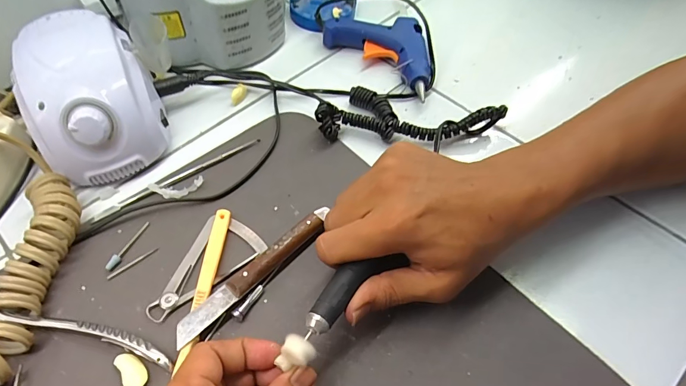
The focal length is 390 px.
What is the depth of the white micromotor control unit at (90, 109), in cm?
34.5
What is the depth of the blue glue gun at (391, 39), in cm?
41.5
